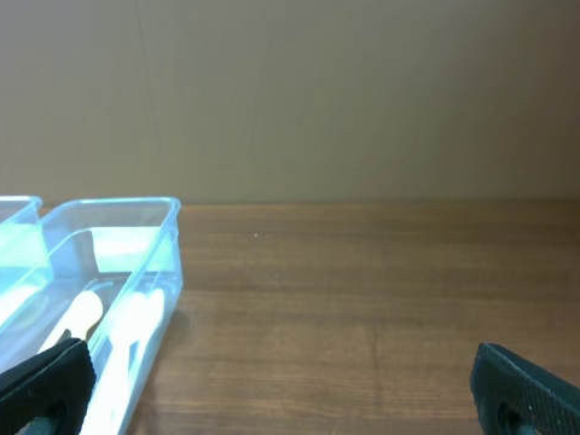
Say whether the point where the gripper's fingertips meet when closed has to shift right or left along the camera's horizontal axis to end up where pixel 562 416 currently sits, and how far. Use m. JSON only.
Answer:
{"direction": "right", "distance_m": 0.048}

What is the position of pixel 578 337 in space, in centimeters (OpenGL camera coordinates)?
(25.8, -10.8, -35.4)

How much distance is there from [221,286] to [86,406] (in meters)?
0.345

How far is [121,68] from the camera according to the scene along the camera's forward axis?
0.552 meters

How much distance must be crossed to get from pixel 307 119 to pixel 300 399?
0.398 m

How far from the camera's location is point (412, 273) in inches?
17.65

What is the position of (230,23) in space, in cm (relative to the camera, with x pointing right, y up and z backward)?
(-8.0, 26.1, -52.2)

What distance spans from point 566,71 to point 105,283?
25.89 inches

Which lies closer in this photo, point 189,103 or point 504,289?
point 504,289

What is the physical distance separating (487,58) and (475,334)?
0.380 metres

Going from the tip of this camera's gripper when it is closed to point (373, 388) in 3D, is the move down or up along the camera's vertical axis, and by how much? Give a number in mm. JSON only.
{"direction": "down", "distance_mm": 100}

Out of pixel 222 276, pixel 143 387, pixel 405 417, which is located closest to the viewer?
pixel 405 417

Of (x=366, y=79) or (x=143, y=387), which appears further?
(x=366, y=79)

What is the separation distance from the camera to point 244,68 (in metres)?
0.548

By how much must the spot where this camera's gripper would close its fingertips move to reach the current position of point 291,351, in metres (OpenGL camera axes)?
(0.004, -0.083, -0.251)

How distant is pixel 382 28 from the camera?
520 millimetres

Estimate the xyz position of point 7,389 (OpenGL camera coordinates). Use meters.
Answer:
(-0.049, -0.030, -0.066)

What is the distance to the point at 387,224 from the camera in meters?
0.562

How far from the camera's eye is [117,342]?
0.915 ft

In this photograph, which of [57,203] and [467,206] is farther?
[57,203]

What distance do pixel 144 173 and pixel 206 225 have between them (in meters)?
0.150

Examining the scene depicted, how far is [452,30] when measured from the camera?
51.9cm

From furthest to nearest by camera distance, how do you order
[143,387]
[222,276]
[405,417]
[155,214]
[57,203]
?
[57,203]
[222,276]
[155,214]
[143,387]
[405,417]

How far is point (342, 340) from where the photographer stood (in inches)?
14.07

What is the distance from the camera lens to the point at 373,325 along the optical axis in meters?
0.373

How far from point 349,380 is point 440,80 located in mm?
429

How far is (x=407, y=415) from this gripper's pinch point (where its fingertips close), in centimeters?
23.9
